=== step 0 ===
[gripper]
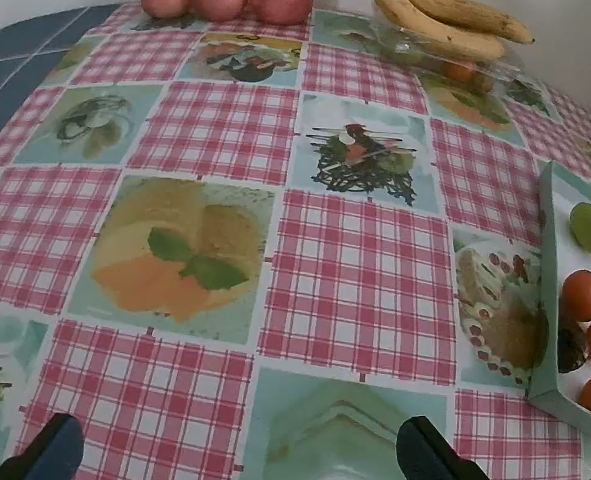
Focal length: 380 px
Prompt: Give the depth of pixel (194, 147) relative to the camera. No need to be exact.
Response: 286mm.

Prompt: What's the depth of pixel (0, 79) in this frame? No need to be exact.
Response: 353mm.

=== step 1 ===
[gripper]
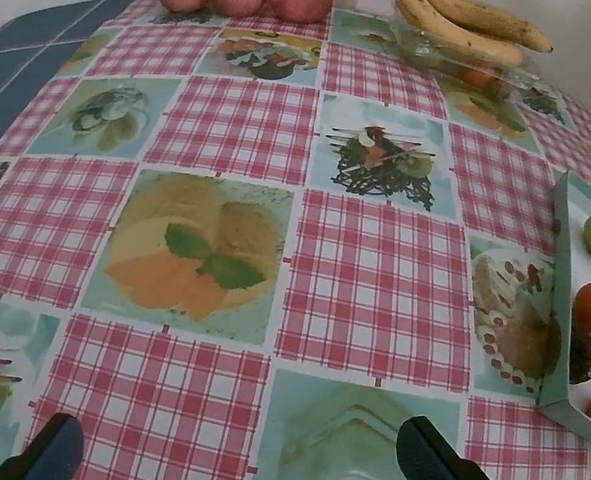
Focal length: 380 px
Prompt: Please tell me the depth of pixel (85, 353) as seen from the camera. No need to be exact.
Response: 182mm.

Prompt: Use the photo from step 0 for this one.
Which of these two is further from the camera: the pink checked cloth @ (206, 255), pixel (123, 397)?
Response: The pink checked cloth @ (206, 255).

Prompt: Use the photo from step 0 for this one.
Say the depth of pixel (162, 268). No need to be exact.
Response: 222mm.

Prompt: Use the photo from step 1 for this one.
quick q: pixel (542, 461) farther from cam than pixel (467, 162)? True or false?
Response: False.

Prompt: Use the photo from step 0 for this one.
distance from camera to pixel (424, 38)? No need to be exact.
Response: 352mm.

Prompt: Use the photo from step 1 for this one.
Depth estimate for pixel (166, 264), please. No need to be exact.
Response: 221mm.

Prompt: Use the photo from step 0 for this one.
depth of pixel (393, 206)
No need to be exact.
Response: 273mm.

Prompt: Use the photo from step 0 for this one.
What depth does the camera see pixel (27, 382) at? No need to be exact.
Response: 167mm.

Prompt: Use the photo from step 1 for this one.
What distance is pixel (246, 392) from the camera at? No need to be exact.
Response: 184mm.

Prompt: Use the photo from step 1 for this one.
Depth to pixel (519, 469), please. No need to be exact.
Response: 174mm.

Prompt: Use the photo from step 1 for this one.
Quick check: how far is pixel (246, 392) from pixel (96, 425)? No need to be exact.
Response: 84mm.

